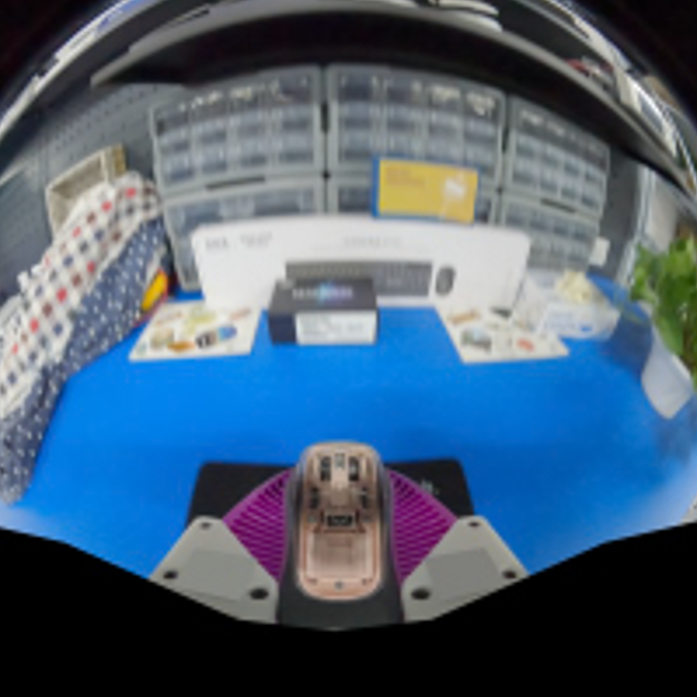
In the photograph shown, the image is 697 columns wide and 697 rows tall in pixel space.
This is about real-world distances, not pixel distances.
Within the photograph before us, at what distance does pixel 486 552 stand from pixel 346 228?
41.4cm

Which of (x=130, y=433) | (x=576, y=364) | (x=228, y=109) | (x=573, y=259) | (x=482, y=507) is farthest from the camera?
(x=573, y=259)

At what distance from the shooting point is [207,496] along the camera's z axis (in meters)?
0.242

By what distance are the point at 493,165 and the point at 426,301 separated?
0.270 m

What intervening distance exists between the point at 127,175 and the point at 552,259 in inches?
34.33

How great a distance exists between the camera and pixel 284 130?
36.3 cm

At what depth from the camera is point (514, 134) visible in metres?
0.348

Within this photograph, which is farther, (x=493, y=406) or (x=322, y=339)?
(x=322, y=339)

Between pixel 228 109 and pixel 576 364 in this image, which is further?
pixel 576 364

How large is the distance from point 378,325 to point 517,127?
0.430 m

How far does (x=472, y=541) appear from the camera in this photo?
7.8cm

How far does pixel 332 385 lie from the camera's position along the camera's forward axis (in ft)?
1.191

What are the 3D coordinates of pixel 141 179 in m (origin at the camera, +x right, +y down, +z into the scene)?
(-0.391, -0.328, 0.409)

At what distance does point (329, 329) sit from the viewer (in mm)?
404

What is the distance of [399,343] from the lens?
42.4 cm

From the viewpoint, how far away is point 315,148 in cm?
38.4

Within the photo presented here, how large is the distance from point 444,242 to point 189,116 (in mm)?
453

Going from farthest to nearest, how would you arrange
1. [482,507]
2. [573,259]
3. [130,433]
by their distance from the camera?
[573,259] > [130,433] > [482,507]

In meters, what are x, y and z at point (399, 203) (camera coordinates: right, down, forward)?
(0.071, -0.200, 0.386)

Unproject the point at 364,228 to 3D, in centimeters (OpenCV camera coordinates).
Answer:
(2.3, -17.1, 41.1)

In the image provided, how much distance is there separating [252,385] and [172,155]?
1.322 ft

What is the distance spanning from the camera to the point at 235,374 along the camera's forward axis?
0.373 metres
